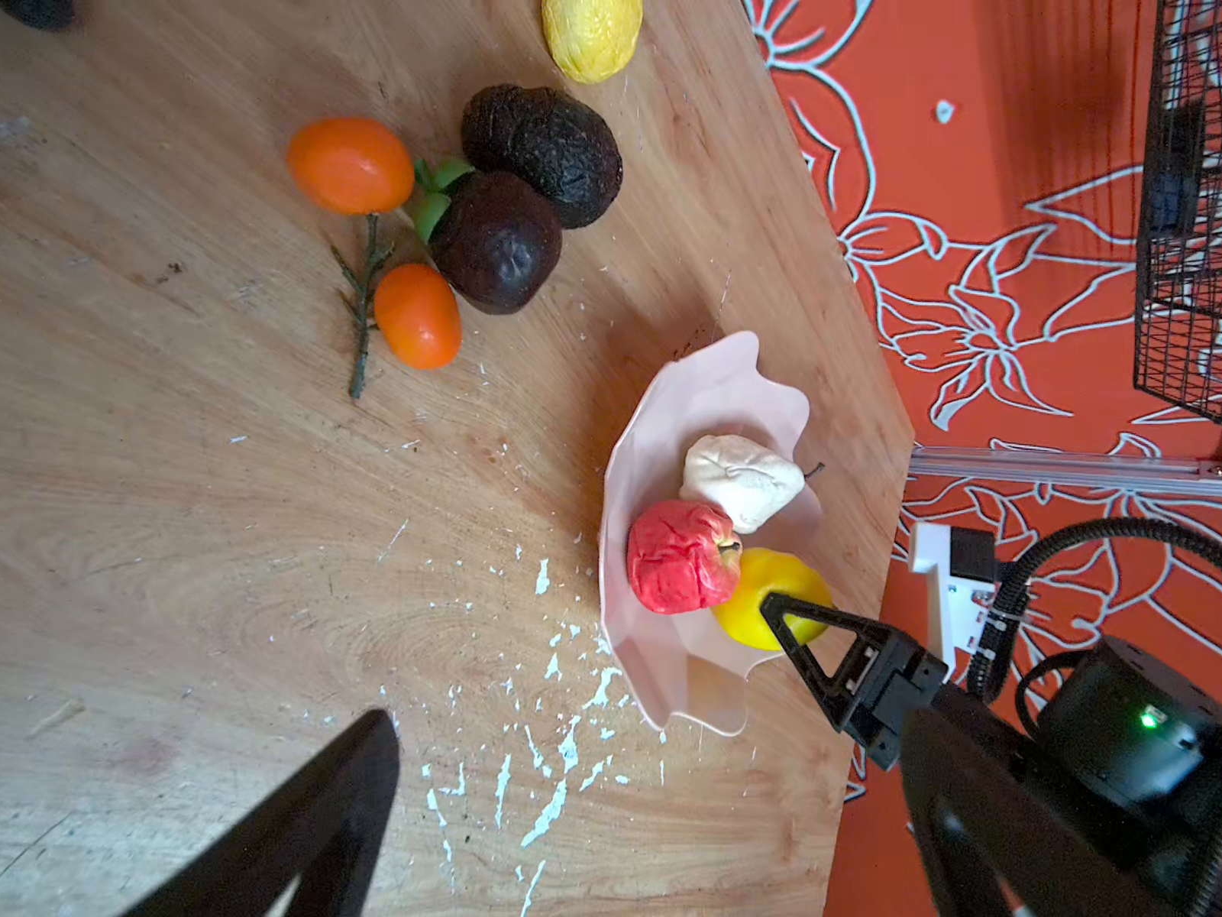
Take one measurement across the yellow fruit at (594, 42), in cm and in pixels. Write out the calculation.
Real size ≈ 5.0 cm
Opposite edges: (547, 42), (636, 42)
Apparent size = 636 − 547 = 89 px
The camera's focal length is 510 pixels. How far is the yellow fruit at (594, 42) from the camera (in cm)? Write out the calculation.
Depth = focal length × real size / apparent size = 510 × 5.0 / 89 = 28.7 cm
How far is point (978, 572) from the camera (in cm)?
31.6
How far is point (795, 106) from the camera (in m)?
0.51
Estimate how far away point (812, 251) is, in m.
0.57
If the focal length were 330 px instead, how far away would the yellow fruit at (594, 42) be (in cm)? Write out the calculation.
Depth = focal length × real size / apparent size = 330 × 5.0 / 89 = 18.5 cm
